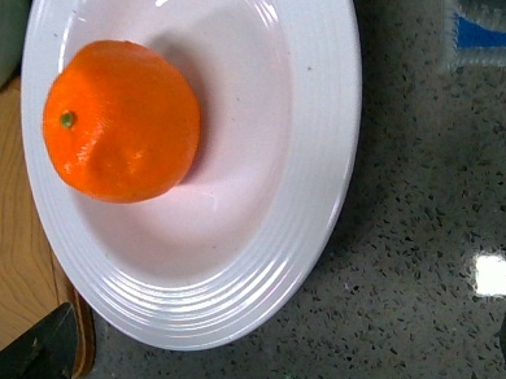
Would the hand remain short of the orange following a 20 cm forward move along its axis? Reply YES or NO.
NO
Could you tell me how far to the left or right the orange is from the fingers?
left by 5.6 cm
